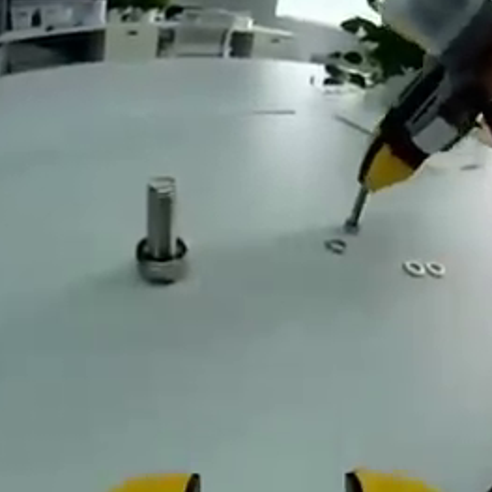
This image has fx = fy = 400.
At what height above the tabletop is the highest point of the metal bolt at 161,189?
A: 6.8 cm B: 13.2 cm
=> A: 6.8 cm
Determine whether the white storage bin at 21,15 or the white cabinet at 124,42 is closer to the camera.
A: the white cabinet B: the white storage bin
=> A: the white cabinet
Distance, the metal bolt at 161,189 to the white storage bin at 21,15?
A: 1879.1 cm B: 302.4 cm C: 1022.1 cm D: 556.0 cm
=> D: 556.0 cm
